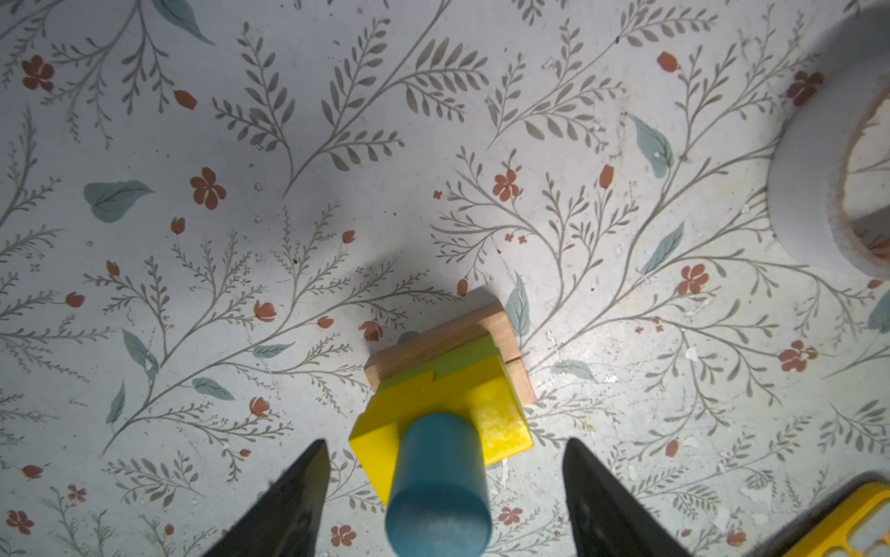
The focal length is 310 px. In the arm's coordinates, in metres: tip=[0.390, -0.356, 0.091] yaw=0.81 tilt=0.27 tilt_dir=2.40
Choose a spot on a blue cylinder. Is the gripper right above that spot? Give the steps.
Blue cylinder: at (437, 513)
Going straight down, the gripper lands at: (442, 460)
Offset right in the picture ≈ -0.001 m
Offset up in the picture ≈ -0.003 m
Picture right, in the arm's axes = (cos(yaw), sin(yaw)) = (cos(0.81), sin(0.81)) = (0.689, 0.724)
Picture up, in the arm's axes = (-sin(yaw), cos(yaw)) = (-0.724, 0.689)
Move = offset right · picture right + offset up · picture up = -0.001 · (0.689, 0.724) + (-0.003) · (-0.724, 0.689) = (0.001, -0.003) m
New position = tip + move = (0.390, -0.356) + (0.001, -0.003) = (0.391, -0.359) m
Length of the move = √(0.001² + (-0.003)²) = 0.003 m
Lined up (within 0.02 m)? 0.003 < 0.02, so yes
